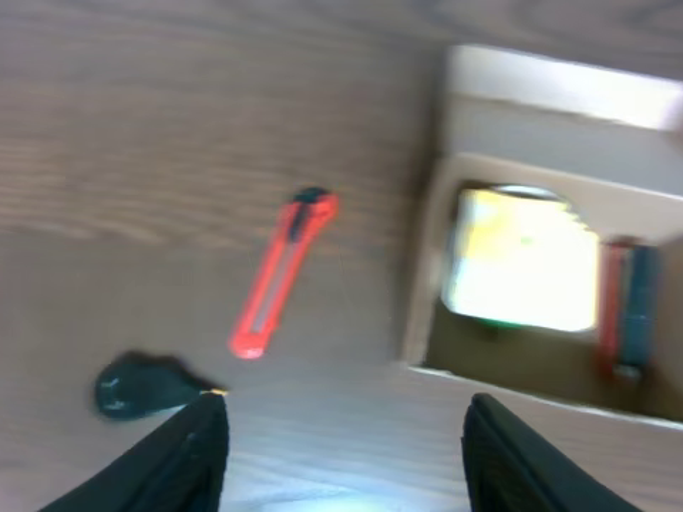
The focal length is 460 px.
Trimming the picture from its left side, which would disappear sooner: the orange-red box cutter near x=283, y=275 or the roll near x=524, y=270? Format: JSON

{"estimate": "the orange-red box cutter"}

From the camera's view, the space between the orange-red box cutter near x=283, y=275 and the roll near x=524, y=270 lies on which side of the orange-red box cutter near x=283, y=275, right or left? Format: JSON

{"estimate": "right"}

